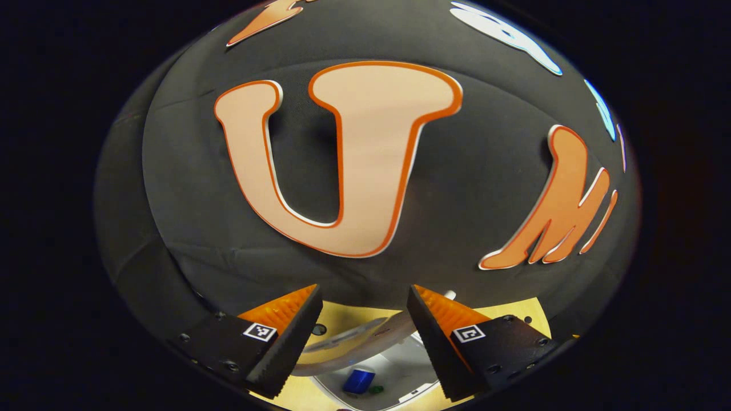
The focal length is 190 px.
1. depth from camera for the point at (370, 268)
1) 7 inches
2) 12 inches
2
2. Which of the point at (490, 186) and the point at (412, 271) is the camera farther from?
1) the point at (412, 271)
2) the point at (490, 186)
1
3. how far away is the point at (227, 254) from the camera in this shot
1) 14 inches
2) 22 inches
1
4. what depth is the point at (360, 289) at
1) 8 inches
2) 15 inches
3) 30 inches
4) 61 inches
2
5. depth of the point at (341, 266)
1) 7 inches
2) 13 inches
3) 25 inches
2
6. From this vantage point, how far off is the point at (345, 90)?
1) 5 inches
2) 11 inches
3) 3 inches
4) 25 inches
1
